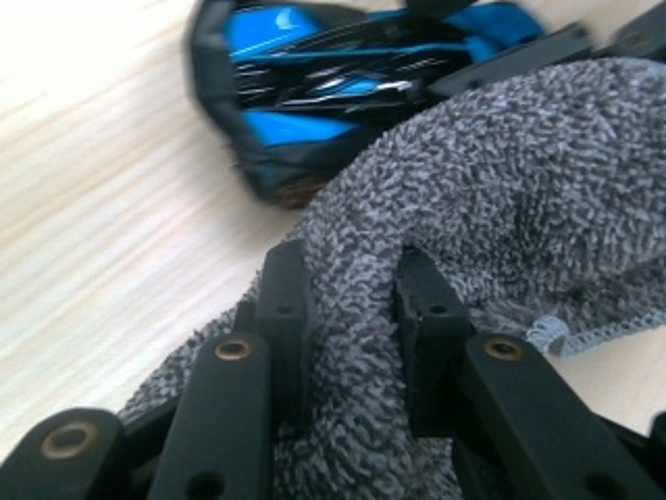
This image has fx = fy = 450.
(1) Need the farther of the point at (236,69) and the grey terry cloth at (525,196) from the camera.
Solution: The point at (236,69).
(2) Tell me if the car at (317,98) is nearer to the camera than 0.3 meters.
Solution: Yes.
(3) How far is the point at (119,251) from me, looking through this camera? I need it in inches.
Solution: 5.3 inches.
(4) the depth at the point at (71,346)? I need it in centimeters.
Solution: 12.1 centimeters.
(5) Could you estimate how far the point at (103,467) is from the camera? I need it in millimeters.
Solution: 50 millimeters.
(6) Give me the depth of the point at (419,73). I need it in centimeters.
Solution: 14.0 centimeters.
